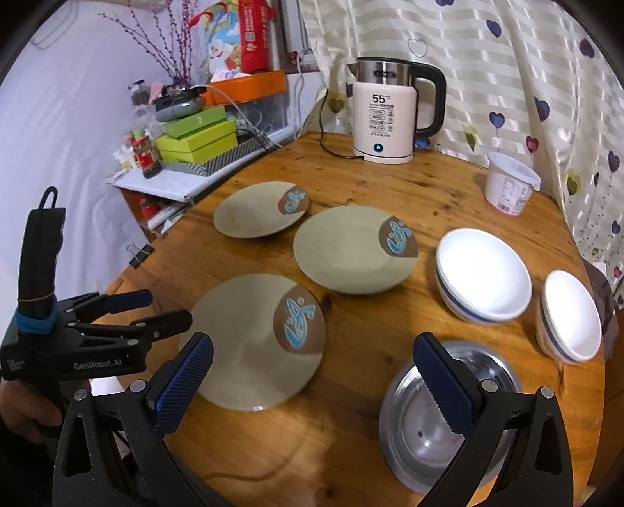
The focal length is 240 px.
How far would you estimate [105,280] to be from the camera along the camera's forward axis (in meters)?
0.861

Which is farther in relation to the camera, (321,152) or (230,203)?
(321,152)

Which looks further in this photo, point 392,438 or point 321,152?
point 321,152

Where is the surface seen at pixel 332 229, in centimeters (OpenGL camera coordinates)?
(2.8, 4.7, -31.4)

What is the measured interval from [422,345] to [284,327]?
159 millimetres

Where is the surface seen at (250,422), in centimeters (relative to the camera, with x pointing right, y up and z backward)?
(-5.3, -13.7, -17.2)

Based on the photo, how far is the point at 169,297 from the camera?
275 mm

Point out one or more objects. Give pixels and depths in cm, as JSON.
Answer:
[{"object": "bench", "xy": [390, 183], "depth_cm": 40.9}, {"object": "steel bowl", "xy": [424, 421], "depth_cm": 15.4}]

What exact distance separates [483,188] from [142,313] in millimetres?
653

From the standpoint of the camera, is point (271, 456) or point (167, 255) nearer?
point (271, 456)

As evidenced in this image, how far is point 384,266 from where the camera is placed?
26.4cm

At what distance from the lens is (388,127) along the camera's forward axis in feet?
1.350

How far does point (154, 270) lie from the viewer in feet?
1.029

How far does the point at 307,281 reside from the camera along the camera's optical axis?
10.75 inches

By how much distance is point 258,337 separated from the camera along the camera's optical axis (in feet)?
0.742

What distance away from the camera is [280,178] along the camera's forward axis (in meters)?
0.451

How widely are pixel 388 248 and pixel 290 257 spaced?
123 millimetres

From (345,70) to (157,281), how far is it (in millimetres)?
676
